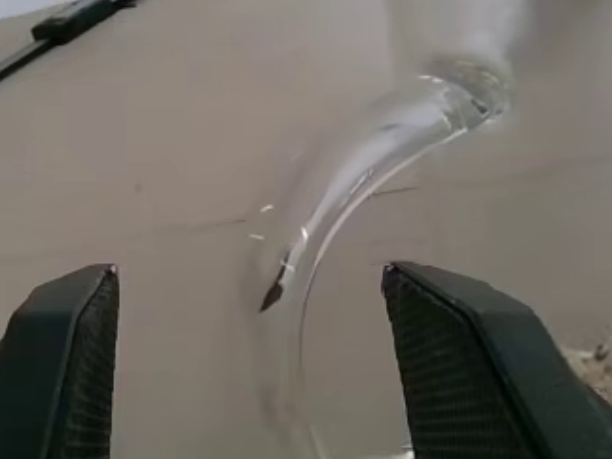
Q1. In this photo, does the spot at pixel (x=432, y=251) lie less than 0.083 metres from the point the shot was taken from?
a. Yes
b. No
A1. b. No

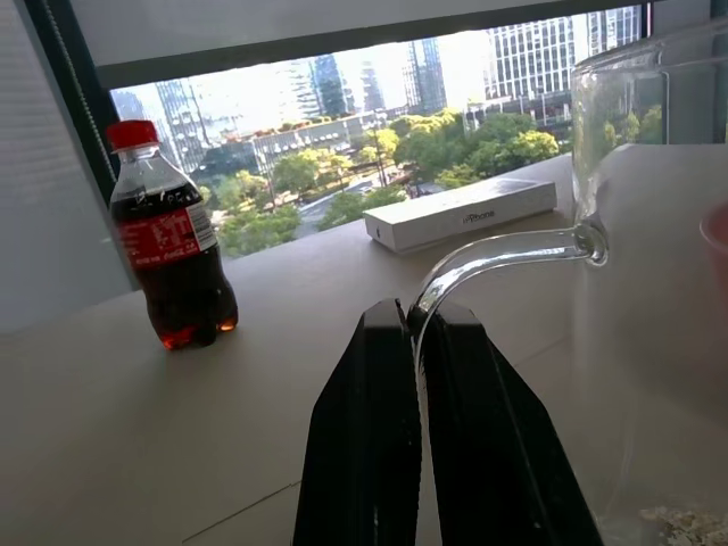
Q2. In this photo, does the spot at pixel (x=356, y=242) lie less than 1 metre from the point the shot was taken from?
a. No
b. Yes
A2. b. Yes

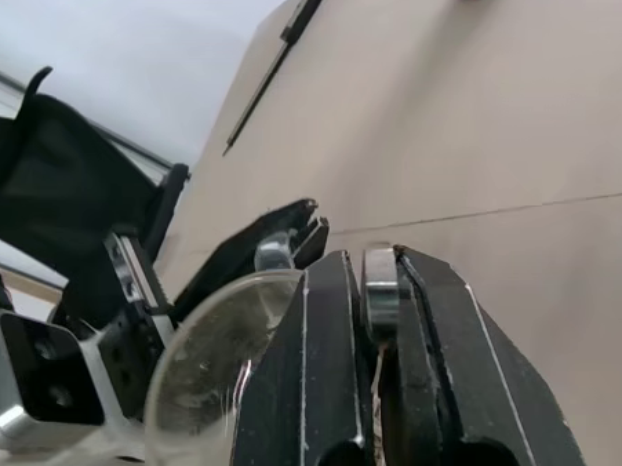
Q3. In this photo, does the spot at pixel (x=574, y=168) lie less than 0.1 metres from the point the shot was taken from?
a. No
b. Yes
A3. a. No

